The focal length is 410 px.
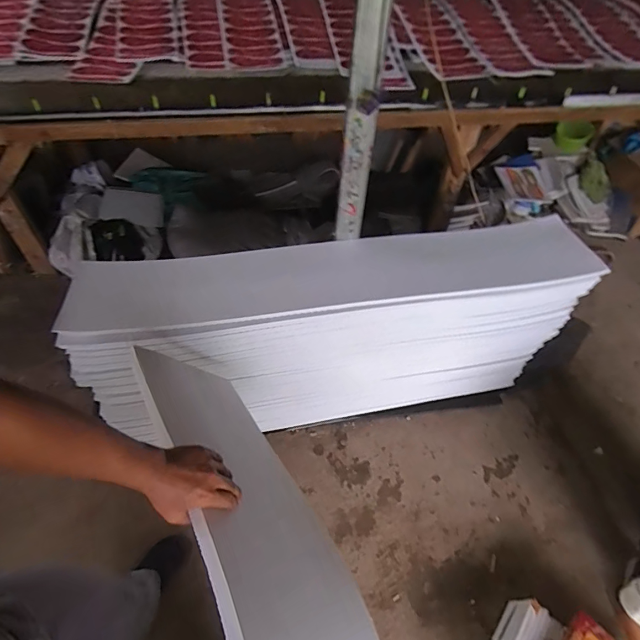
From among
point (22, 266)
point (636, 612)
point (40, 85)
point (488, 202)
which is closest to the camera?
point (636, 612)

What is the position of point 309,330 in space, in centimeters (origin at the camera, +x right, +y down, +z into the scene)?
(-2.8, 2.9, 112.4)

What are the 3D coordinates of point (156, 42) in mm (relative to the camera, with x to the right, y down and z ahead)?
(-707, -1197, 1789)

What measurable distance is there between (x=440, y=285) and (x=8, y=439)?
105.7 centimetres

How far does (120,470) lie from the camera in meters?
0.52

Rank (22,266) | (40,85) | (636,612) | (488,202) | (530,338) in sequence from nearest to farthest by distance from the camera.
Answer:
(636,612) → (530,338) → (40,85) → (22,266) → (488,202)

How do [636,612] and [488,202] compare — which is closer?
[636,612]

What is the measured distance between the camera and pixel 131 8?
5.975 ft

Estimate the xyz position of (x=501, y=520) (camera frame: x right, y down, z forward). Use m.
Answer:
(0.603, 0.669, 1.380)

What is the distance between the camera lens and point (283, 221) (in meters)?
2.08

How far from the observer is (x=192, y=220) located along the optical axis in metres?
2.03

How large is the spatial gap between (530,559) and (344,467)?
642 millimetres

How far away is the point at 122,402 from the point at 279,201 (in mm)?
1429

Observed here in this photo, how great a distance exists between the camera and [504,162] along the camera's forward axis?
2.39 m

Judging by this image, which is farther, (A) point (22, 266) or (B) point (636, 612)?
(A) point (22, 266)

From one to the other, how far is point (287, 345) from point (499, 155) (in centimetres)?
203.3

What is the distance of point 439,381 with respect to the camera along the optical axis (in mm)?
1497

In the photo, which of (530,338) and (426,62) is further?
(426,62)

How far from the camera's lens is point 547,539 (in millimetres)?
1323

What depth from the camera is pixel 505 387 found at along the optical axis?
1.60m

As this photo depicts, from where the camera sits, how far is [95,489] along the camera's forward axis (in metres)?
1.39

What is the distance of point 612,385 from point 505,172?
3.978 feet

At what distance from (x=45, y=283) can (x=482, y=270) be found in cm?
181.2
